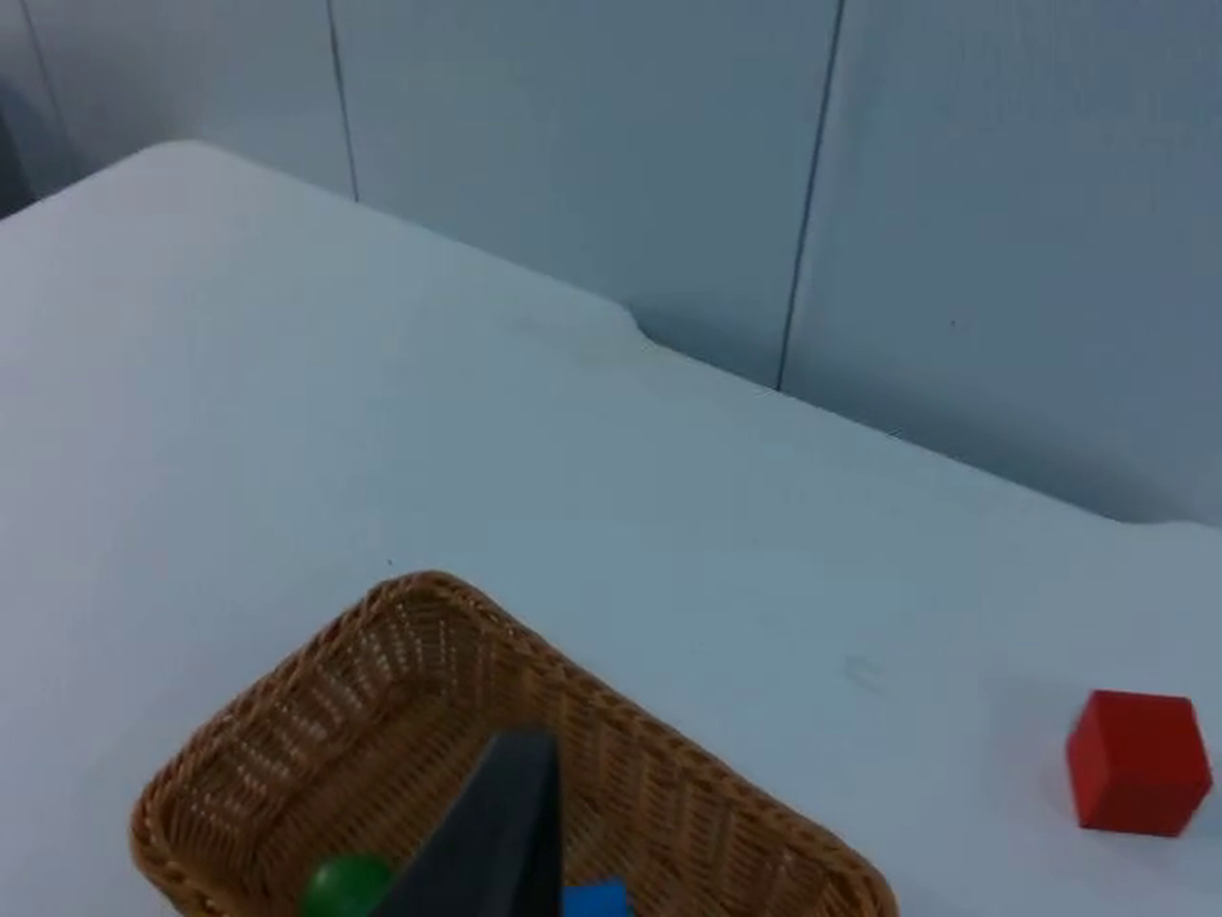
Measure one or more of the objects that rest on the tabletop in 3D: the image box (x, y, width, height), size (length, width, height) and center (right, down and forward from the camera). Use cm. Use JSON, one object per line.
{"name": "red cube", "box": [1067, 692, 145, 145], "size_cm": [5.1, 4.8, 5.1], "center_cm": [25.3, 15.3, 57.2]}

